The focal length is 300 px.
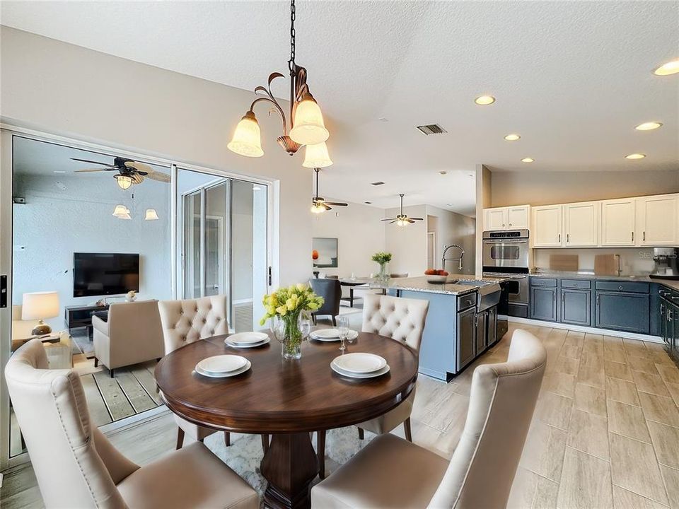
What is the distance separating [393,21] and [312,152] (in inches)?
41.7

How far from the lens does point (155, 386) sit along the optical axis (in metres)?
2.80

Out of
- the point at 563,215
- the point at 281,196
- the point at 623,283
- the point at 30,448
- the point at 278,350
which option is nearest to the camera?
the point at 30,448

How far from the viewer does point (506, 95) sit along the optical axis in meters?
2.83

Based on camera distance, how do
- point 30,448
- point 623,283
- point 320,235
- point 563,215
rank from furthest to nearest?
1. point 320,235
2. point 563,215
3. point 623,283
4. point 30,448

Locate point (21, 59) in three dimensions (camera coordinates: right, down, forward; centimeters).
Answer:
(-198, -122, 188)

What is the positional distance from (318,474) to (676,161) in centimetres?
618

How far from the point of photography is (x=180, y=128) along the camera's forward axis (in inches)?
102

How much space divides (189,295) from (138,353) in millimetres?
828

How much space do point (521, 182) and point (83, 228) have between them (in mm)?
6722

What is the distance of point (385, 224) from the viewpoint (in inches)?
423

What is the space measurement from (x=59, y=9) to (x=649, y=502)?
4.32 meters

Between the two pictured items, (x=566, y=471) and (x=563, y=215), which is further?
(x=563, y=215)

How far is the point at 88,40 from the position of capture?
2.05 metres

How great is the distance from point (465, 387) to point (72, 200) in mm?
3740

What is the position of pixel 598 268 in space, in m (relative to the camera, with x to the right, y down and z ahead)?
(4.55, 0.24, 5.29)

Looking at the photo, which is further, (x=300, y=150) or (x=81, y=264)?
(x=300, y=150)

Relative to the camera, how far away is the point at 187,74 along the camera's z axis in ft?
8.55

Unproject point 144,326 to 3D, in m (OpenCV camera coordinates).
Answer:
(-1.97, 0.73, 3.05)

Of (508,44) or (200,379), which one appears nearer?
(200,379)

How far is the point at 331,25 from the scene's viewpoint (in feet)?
6.68

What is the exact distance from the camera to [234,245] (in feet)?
11.6

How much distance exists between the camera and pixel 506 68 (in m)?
2.42
